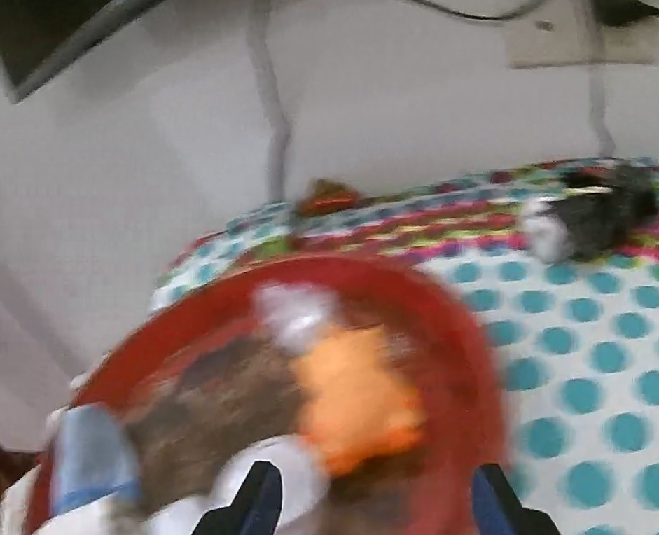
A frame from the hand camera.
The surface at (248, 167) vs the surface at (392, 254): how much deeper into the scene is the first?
132mm.
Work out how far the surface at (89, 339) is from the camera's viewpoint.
736mm.
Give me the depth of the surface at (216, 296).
354mm.
